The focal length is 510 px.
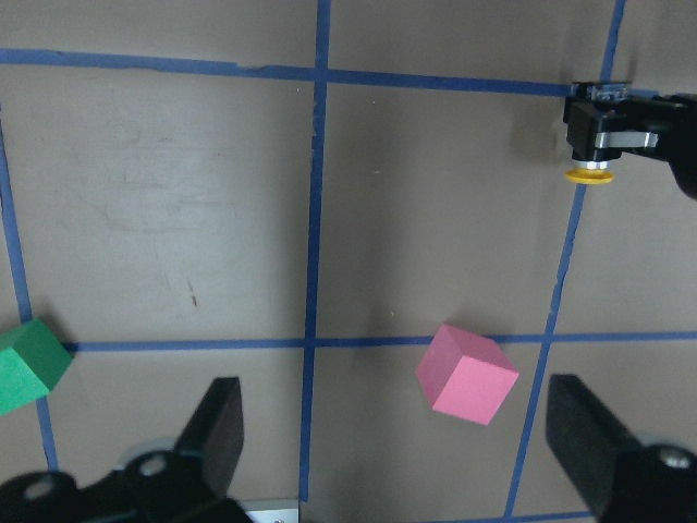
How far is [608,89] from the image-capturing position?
0.419 meters

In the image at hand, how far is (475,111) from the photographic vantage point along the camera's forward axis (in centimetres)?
42.3

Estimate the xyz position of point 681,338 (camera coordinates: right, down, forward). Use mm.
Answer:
(345, 83, 540)

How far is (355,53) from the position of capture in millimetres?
394

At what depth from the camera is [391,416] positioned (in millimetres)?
521

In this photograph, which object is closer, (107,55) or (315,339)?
(107,55)

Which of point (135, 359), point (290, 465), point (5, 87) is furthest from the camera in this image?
point (290, 465)

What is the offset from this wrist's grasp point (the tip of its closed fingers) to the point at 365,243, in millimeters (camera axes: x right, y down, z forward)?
(-4, -53, 291)

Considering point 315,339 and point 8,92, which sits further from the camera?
point 315,339

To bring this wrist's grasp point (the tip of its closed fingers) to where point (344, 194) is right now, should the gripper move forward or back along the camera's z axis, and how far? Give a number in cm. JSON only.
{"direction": "forward", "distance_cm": 27.3}

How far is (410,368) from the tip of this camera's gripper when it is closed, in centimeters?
35.3

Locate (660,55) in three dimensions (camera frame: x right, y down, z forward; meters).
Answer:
(0.257, -0.174, 0.430)

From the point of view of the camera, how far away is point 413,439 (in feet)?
1.756

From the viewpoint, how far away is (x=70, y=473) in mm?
490

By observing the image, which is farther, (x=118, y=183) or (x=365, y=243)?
(x=365, y=243)

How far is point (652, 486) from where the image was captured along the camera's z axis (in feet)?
0.298

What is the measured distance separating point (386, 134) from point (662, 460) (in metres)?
0.353

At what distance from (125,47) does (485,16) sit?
273mm

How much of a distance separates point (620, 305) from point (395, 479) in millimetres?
297

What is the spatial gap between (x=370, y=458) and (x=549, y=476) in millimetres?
216

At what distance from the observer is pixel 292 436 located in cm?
51.1

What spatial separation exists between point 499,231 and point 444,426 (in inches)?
8.50

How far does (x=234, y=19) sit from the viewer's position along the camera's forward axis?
14.72 inches

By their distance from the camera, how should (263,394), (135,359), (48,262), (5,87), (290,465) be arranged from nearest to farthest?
(5,87) < (48,262) < (135,359) < (263,394) < (290,465)

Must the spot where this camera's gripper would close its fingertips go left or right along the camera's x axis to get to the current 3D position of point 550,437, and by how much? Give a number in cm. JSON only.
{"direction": "right", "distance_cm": 4.3}

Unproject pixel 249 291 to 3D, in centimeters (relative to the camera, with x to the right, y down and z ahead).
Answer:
(-9.5, 2.8, 45.0)

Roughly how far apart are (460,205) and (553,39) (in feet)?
0.499
